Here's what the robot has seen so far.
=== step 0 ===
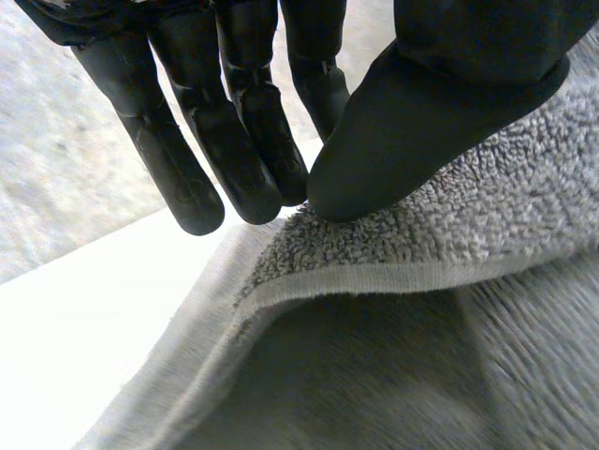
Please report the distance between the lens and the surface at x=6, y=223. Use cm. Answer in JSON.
{"answer_cm": 50.5}
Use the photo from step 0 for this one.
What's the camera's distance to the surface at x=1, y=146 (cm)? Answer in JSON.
{"answer_cm": 49.7}
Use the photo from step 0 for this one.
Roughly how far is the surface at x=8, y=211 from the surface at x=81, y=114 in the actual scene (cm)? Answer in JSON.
{"answer_cm": 17.5}
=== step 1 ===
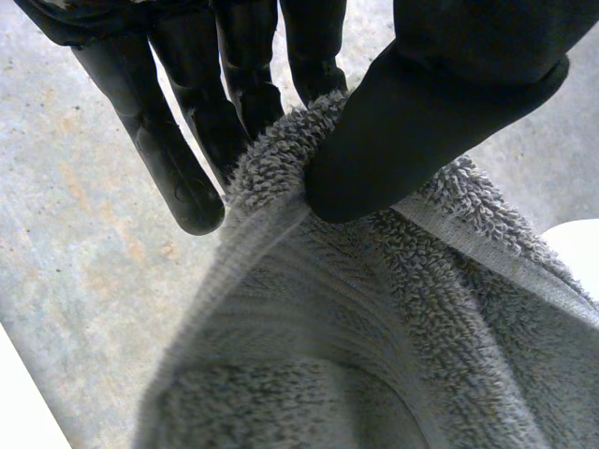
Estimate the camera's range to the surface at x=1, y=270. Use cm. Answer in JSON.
{"answer_cm": 67.5}
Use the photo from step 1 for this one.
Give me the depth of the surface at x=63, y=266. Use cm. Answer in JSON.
{"answer_cm": 70.0}
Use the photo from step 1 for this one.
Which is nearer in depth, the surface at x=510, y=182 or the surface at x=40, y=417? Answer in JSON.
{"answer": "surface at x=40, y=417"}
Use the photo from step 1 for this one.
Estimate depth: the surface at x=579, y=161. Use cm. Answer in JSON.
{"answer_cm": 100.3}
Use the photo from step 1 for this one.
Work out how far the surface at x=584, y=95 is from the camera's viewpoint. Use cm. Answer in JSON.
{"answer_cm": 102.2}
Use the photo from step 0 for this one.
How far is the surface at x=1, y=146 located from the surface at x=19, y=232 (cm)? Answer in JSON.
{"answer_cm": 12.0}
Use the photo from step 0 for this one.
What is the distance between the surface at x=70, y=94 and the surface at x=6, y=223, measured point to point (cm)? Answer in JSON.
{"answer_cm": 20.9}
